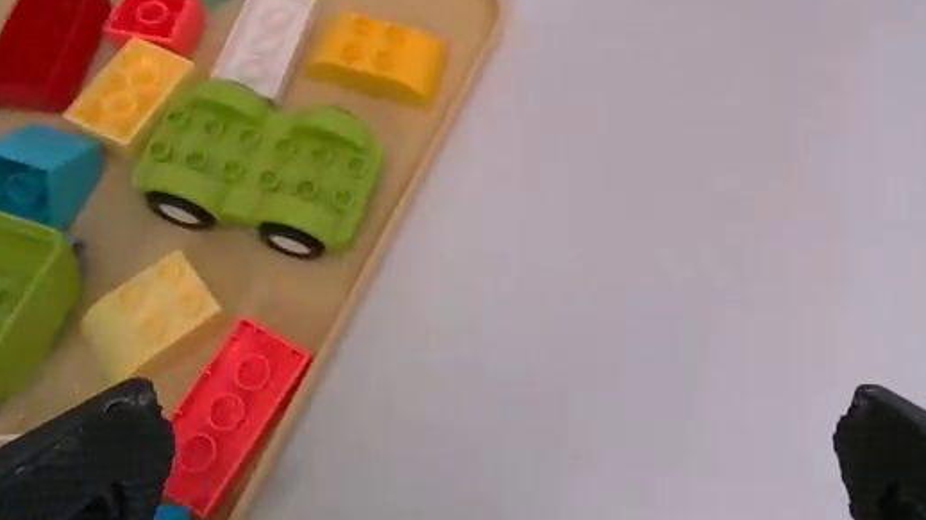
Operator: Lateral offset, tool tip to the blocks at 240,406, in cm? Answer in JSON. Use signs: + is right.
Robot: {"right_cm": -9.6}
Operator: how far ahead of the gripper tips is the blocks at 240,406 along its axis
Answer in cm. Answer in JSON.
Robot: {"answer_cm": 12.2}
